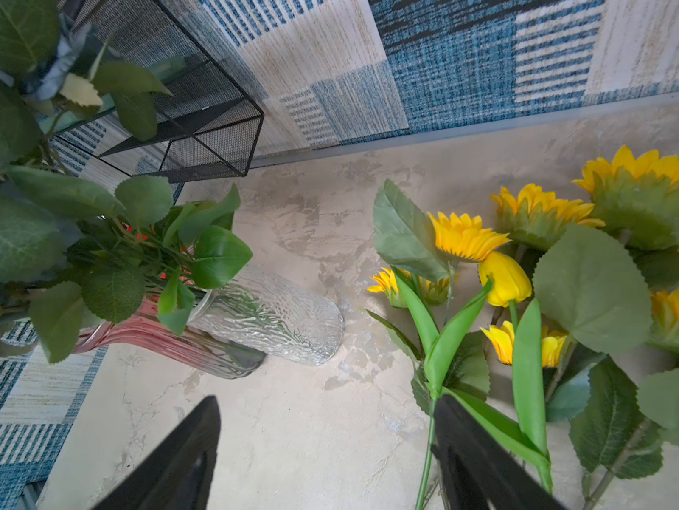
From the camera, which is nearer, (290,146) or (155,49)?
(155,49)

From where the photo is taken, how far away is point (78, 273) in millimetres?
171

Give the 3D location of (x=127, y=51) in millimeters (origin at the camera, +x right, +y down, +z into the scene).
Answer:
(-351, -312, 453)

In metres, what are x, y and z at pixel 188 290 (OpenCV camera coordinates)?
(-0.110, 0.024, 0.204)

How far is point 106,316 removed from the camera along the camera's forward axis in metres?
0.166

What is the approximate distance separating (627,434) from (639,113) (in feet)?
0.966

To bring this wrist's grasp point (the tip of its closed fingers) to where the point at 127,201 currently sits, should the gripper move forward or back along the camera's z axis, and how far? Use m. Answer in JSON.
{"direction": "forward", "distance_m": 0.083}

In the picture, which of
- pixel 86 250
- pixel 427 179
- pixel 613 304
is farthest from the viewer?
pixel 427 179

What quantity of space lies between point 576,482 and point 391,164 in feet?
1.234

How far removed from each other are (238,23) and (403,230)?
0.363 m

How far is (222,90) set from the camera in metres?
0.472

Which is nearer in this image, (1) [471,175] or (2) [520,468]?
(2) [520,468]

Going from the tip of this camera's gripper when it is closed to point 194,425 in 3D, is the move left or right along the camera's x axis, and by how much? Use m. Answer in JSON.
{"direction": "left", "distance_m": 0.037}

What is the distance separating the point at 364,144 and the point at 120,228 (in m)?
0.392

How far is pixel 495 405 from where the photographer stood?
0.896 feet

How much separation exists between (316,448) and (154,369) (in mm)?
371

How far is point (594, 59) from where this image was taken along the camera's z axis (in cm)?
31.6

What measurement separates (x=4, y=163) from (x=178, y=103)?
1.602ft

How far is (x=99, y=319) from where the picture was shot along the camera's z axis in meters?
0.176

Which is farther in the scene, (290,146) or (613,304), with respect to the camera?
(290,146)

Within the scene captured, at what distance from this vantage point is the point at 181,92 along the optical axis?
495 mm

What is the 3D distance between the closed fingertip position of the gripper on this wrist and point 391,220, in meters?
0.179

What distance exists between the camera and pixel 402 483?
0.924 ft

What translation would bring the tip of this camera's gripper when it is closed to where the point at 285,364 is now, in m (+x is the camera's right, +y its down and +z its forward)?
(-0.071, 0.090, 0.297)

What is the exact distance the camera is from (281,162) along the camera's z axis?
0.579 m

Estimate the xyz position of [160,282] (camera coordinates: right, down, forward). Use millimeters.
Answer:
(-136, 19, 211)

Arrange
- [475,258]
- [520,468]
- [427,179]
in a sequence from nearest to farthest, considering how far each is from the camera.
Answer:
[520,468]
[475,258]
[427,179]
